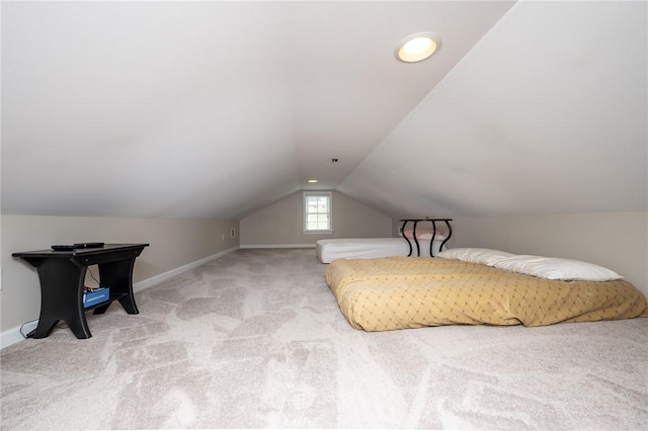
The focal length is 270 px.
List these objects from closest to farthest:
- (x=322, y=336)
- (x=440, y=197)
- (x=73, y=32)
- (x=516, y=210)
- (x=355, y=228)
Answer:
(x=73, y=32) → (x=322, y=336) → (x=516, y=210) → (x=440, y=197) → (x=355, y=228)

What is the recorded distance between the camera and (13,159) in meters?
1.29

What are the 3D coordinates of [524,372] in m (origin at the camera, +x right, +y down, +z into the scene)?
(0.95, 0.75, 1.26)

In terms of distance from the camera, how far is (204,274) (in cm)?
372

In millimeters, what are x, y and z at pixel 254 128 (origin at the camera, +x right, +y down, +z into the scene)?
(-609, -760, 2338)

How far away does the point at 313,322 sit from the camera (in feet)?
6.34

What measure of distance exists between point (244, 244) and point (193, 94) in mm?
6140

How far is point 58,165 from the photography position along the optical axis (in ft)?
4.92

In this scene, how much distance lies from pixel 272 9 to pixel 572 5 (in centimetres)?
122

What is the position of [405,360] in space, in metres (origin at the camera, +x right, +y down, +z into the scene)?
(0.43, 0.76, 1.39)

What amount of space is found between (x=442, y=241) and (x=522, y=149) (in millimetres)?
2745

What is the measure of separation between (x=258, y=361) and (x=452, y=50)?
1950mm

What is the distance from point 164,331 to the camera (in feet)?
5.88

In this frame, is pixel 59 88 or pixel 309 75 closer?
pixel 59 88

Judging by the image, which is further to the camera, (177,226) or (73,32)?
(177,226)

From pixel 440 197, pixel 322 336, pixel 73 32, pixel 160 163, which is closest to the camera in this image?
pixel 73 32

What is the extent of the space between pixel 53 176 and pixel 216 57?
120 cm

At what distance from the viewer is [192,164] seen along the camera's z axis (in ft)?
7.86

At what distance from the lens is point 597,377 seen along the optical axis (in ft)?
4.00

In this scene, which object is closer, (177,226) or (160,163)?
(160,163)

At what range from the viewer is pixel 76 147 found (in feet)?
4.73

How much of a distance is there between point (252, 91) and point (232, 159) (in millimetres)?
1117

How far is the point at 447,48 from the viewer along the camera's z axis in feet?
4.63
